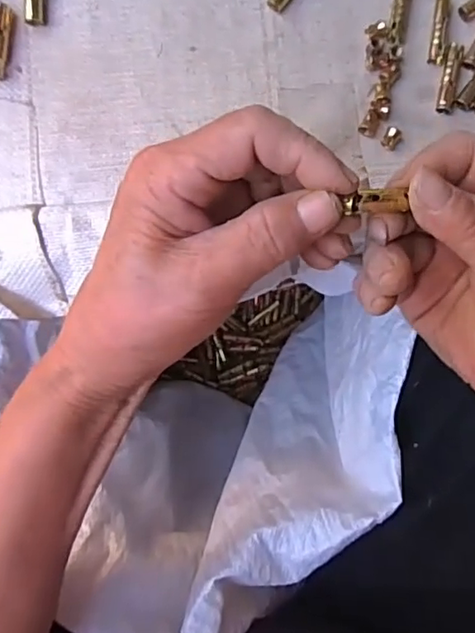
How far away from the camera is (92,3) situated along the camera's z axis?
0.301 metres

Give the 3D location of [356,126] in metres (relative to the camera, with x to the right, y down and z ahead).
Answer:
(0.069, -0.108, 0.293)

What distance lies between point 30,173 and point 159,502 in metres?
0.245

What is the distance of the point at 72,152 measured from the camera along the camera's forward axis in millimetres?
303

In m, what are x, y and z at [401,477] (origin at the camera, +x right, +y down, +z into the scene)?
(0.105, 0.095, 0.347)

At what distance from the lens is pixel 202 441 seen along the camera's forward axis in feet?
1.806

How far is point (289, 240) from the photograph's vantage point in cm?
19.7

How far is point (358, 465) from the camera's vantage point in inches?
15.12

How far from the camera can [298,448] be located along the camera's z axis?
450mm

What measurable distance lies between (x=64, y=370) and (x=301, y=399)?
30.3cm

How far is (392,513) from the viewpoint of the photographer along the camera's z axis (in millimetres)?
346

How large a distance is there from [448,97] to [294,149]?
0.152 meters

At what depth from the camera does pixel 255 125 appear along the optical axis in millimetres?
184

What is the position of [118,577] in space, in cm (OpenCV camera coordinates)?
(-6.2, 14.3, 35.0)

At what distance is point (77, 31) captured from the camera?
0.301m
